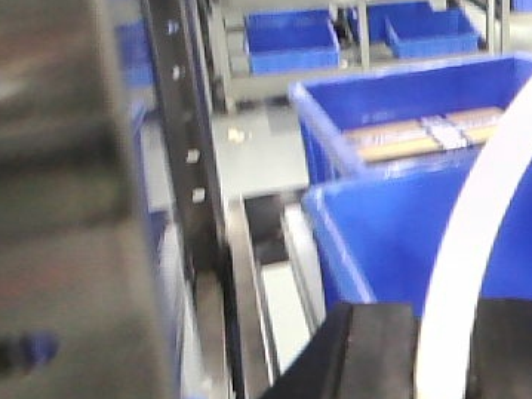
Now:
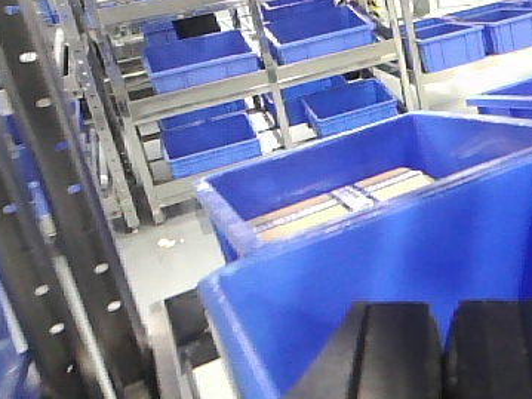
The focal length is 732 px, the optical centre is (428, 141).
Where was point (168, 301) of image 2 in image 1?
[248, 201]
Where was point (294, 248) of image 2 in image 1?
[399, 179]
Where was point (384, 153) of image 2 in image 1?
[479, 90]
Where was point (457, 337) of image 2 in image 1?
on the gripper
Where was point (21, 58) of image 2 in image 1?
out of view
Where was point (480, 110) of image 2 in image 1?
out of view
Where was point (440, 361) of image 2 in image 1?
on the gripper
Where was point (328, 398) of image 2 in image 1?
on the gripper
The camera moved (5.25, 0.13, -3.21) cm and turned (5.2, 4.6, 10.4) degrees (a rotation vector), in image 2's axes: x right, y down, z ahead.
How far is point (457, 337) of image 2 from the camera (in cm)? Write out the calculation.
In image 1: it moves with the camera, so can't triangulate
Depth by eye ≈ 10.4 cm
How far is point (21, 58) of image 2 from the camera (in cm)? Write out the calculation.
In image 1: out of view, so can't triangulate
Depth by eye ≈ 76.4 cm
